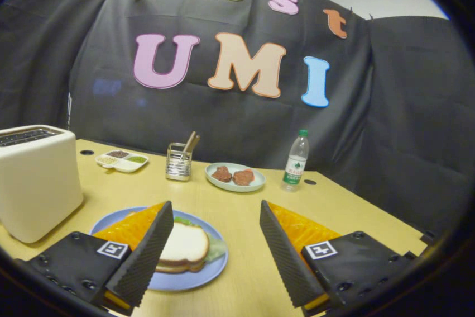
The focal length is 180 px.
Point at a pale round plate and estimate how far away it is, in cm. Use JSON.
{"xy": [252, 189], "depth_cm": 52.0}
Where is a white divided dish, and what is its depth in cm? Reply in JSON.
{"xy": [110, 162], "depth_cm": 50.4}
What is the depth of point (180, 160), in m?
0.537
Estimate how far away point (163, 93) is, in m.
0.807
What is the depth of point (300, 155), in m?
0.555
